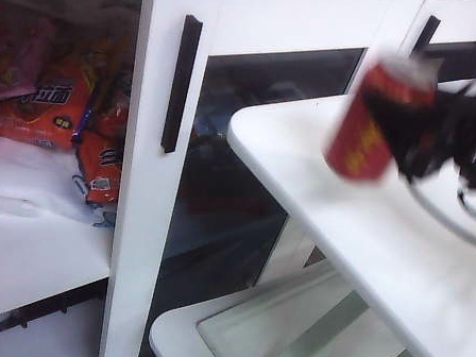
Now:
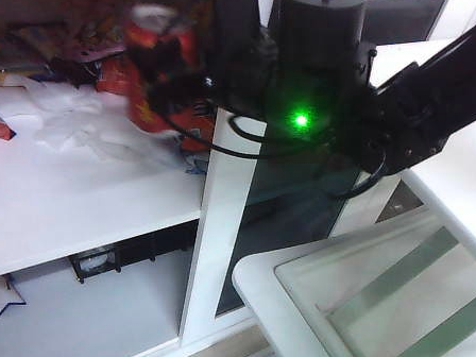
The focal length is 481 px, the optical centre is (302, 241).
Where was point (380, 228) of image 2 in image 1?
[310, 273]
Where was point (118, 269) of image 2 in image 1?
[24, 324]
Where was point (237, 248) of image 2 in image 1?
[155, 303]
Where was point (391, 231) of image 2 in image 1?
[321, 275]
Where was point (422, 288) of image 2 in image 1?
[353, 336]
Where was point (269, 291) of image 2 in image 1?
[190, 351]
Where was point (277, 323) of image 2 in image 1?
out of view
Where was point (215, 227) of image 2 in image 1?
[127, 286]
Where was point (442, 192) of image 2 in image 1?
[362, 266]
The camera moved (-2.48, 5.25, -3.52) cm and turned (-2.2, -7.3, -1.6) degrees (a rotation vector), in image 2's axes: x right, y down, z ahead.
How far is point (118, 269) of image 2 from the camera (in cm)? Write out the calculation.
Same point in image 1: (24, 324)
Lens distortion: small
Without the rotation = (24, 324) rotated by (2.2, 7.3, 1.6) degrees = (100, 294)
Shift in y = 294 - 269 = 25 px
Pixels from centre = 294 - 241 = 53 px
Depth = (focal length * move down - pixels from centre * move ahead) / shift = (481 * 5.25 - 53 * (-3.52)) / 25 = (2525.25 - (-186.56)) / 25 = 2711.81 / 25 = 108.5 cm
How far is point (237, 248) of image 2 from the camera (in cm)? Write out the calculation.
Same point in image 1: (155, 303)
Lens distortion: small
Without the rotation = (155, 303) rotated by (2.2, 7.3, 1.6) degrees = (219, 280)
Shift in y = 280 - 248 = 32 px
Pixels from centre = 280 - 241 = 39 px
Depth = (focal length * move down - pixels from centre * move ahead) / shift = (481 * 5.25 - 39 * (-3.52)) / 32 = (2525.25 - (-137.28)) / 32 = 2662.53 / 32 = 83.2 cm
